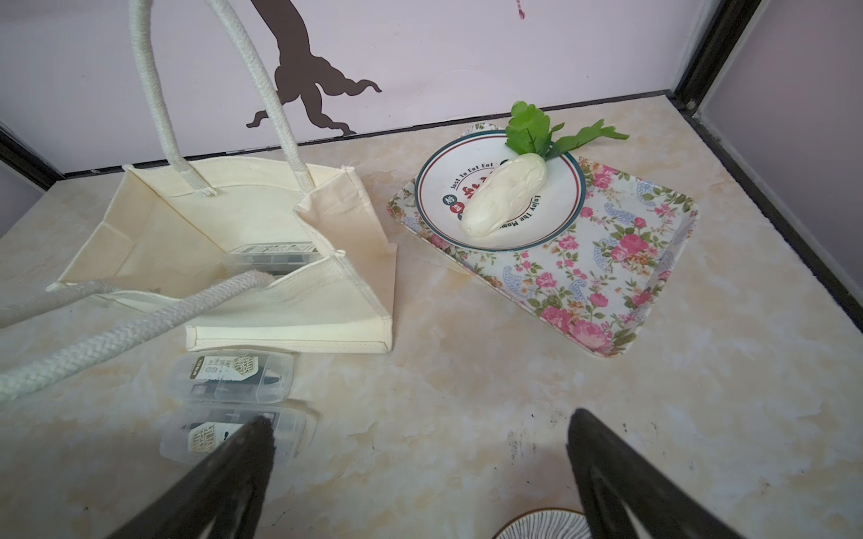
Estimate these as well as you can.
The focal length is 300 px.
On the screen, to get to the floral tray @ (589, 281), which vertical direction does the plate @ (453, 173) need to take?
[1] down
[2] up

1

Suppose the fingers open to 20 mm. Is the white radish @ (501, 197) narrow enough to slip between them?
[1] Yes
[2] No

2

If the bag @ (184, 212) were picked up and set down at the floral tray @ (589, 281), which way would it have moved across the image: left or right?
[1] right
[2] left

1

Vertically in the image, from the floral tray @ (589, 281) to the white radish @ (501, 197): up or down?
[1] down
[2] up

2

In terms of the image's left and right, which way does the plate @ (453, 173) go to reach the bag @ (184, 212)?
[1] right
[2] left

2

